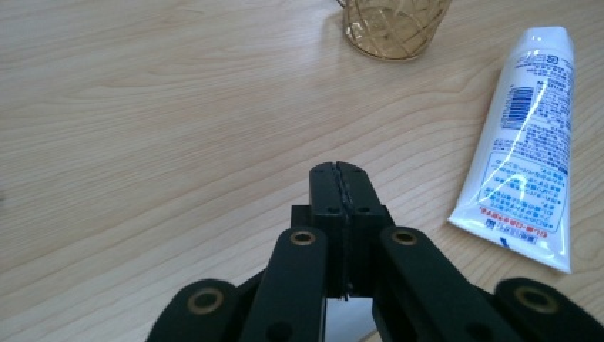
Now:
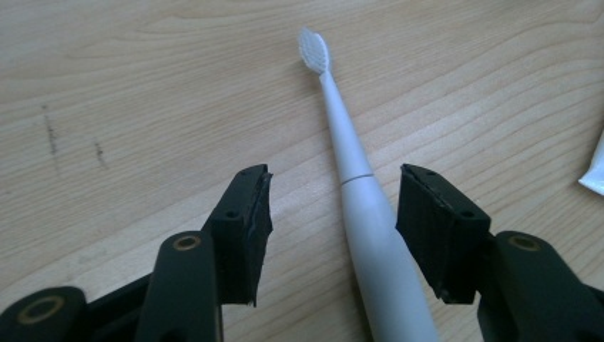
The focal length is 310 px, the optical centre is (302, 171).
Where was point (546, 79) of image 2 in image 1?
[422, 134]
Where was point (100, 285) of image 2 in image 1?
out of view
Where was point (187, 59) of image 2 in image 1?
[106, 118]
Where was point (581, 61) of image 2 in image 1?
[451, 121]
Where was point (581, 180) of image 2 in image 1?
[450, 218]
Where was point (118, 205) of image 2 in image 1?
[6, 249]
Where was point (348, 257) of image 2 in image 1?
hidden
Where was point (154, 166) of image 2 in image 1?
[53, 211]
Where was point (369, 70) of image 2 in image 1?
[268, 128]
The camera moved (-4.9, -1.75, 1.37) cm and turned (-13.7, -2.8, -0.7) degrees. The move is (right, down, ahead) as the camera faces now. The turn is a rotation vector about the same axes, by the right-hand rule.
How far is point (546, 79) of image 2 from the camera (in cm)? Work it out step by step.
In image 1: (422, 134)
Lens distortion: small
With the camera's turn undone = (422, 134) rotated by (13.7, 2.8, 0.7) degrees = (449, 55)
Parallax in x = 449 - 546 = -97 px
Pixels from centre = 449 - 302 = 147 px
Depth = (focal length × move right - pixels from centre × move ahead) / parallax = (310 × (-4.9) - 147 × 1.37) / (-97) = (-1519 - 201.39) / (-97) = -1720.39 / (-97) = 17.7 cm
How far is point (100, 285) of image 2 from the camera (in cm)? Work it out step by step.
In image 1: out of view, so can't triangulate
Estimated depth ≈ 13.8 cm
